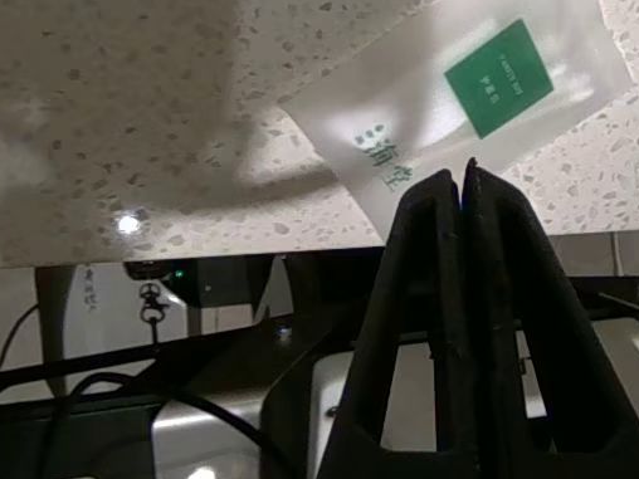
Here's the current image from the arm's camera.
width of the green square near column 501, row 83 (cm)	3
